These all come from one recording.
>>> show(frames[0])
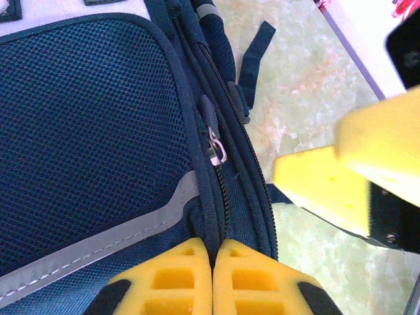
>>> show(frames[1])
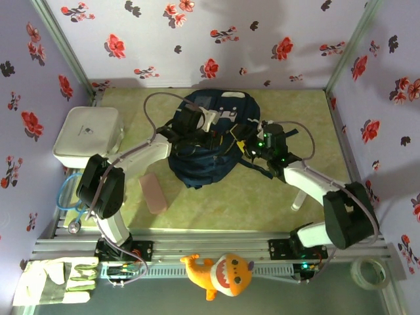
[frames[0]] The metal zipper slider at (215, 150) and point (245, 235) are 0.036 m apart.
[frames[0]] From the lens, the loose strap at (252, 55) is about 0.370 m away.
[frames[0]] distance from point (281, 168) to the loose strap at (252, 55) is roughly 0.272 m
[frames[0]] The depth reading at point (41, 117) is 0.104 m.
